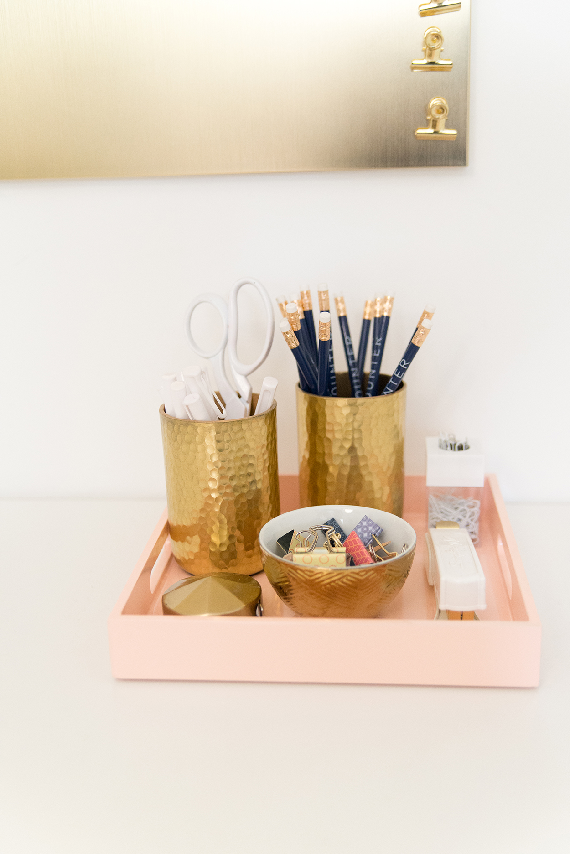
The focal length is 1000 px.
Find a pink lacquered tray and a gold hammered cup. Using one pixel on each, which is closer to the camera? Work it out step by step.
Pink lacquered tray: at (338, 639), depth ≈ 60.6 cm
Gold hammered cup: at (220, 490), depth ≈ 69.9 cm
Comparison: 60.6 < 69.9
Answer: pink lacquered tray
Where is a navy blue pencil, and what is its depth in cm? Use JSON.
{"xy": [331, 354], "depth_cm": 73.8}
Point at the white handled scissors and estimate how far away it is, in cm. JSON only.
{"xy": [231, 343], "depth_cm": 75.4}
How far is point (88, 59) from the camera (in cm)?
78.3
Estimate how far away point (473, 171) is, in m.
0.791
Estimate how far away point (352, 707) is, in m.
0.595
